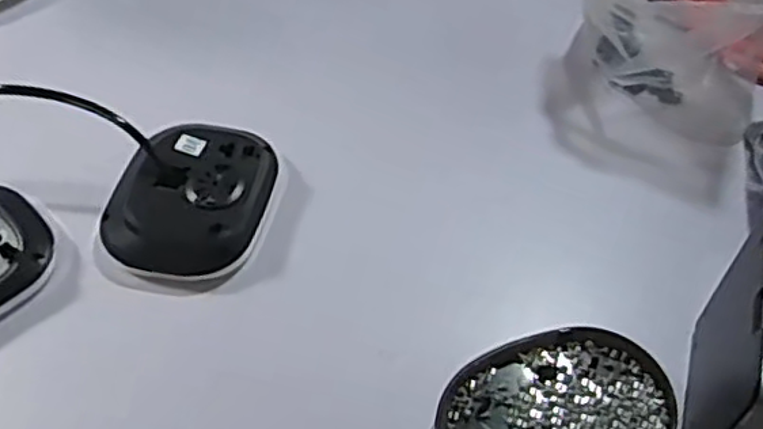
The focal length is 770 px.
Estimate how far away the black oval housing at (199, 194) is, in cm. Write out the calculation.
Opposite edges: (104, 207), (270, 205)
True size ≈ 12.7 cm
Size in the image = √((270 - 104)² + (207 - 205)²) = 166 px
Distance from the camera = focal length · true size / size in the image = 770 · 12.7 / 166 = 58.9 cm
